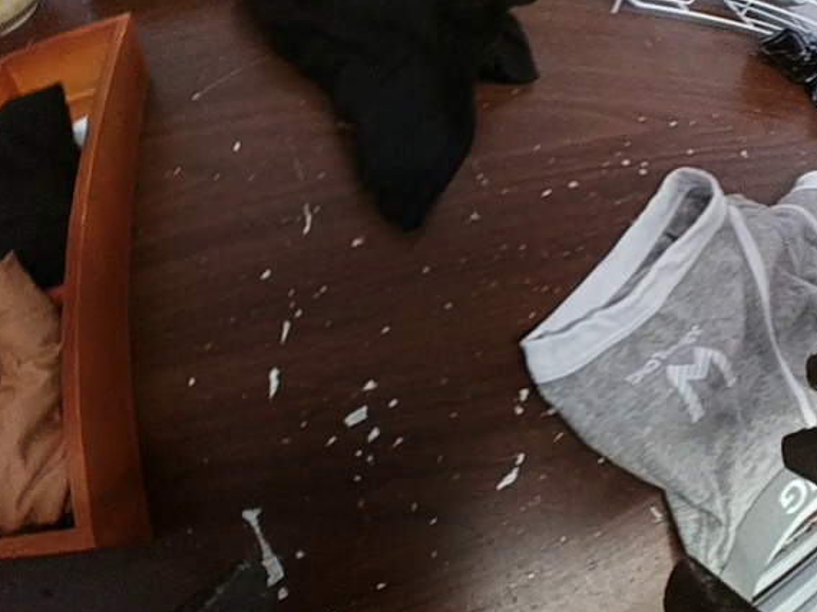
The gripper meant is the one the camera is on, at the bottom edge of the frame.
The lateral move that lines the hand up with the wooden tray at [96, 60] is 216 millimetres to the left.
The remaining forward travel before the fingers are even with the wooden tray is 176 millimetres.
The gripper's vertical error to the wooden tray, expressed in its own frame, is 156 millimetres up.
